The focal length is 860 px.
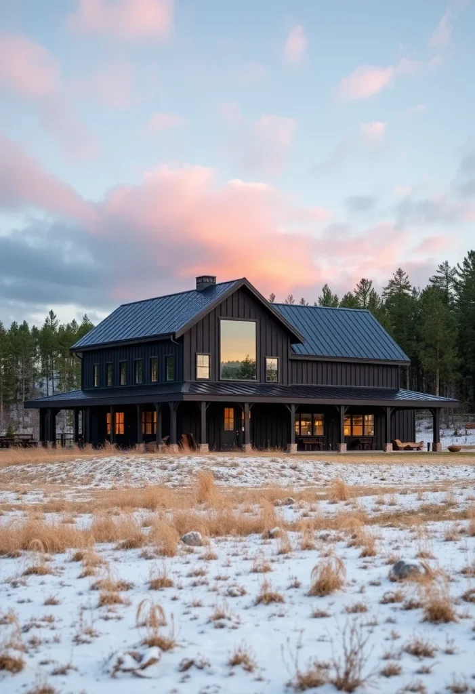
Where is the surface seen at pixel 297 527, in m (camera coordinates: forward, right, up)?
(13.93, 0.97, -2.91)

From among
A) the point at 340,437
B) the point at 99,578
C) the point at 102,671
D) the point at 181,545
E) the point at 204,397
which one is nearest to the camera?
the point at 102,671

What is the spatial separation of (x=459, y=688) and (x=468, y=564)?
3858 millimetres

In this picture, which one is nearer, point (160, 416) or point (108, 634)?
point (108, 634)

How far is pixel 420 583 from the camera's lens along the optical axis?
9.46 m

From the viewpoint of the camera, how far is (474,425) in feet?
212

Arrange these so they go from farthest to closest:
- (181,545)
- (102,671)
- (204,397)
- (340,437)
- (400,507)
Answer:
1. (340,437)
2. (204,397)
3. (400,507)
4. (181,545)
5. (102,671)

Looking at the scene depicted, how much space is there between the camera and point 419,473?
29.2 m

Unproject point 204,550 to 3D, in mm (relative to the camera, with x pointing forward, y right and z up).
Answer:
(12312, -474, -2905)

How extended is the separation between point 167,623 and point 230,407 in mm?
33714

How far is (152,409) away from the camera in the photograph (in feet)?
142

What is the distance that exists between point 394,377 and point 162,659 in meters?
44.2

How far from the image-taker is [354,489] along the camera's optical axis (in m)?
21.7

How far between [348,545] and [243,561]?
1709 mm

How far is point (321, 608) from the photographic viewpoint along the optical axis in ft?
30.1

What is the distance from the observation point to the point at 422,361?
79125mm

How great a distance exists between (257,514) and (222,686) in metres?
8.72

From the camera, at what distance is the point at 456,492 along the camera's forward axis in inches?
784

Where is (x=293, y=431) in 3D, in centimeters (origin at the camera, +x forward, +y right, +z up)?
(4181, 272, -409)

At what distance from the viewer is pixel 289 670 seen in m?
7.48

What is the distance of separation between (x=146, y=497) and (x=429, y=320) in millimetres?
60953

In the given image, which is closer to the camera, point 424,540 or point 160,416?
point 424,540
